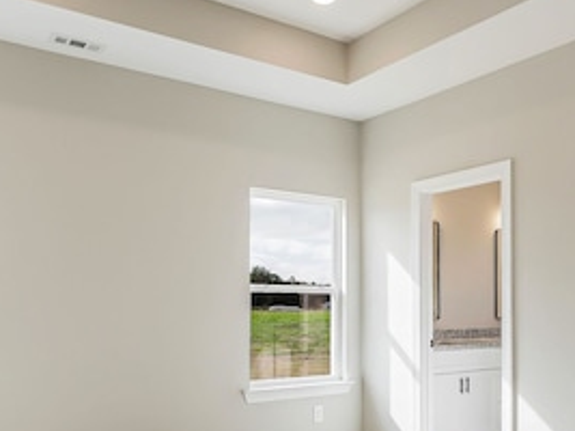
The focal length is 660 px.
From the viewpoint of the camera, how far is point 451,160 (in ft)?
14.8

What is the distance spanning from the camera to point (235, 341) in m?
4.63

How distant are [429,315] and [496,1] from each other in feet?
7.22

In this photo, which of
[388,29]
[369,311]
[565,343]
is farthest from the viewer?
[369,311]

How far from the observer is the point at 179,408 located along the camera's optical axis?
433cm

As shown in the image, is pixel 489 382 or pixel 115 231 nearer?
pixel 115 231

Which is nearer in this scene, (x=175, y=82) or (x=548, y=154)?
(x=548, y=154)

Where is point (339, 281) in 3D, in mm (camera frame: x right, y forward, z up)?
(421, 5221, -541)

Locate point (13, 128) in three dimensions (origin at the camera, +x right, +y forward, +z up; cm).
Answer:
(-157, 399, 48)

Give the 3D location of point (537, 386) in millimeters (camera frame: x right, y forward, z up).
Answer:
(1495, 3741, -1024)

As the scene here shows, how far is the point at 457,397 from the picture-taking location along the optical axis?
5017 millimetres

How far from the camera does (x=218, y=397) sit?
449cm

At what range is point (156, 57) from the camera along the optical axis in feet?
13.8

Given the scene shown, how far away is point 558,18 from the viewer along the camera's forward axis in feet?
11.6

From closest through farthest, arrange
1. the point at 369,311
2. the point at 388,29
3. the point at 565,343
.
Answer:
the point at 565,343 → the point at 388,29 → the point at 369,311

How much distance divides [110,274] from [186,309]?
0.56 m

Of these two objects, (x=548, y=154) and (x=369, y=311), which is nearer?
(x=548, y=154)

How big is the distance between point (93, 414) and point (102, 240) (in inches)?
42.7

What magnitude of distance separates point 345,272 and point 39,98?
2.49m

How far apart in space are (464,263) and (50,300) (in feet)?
12.4

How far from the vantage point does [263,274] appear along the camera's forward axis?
4.90 meters

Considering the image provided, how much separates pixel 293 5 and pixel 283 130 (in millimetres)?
1097

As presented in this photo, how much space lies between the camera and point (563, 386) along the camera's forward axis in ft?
11.8
